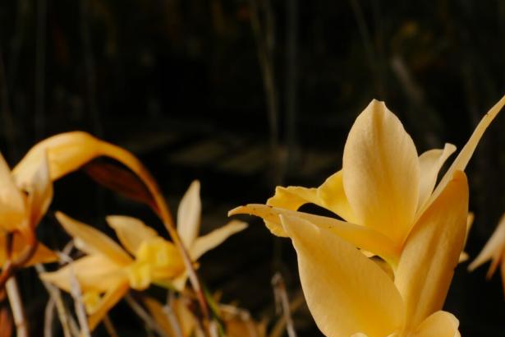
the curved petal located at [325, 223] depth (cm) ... 51
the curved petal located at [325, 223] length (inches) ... 2
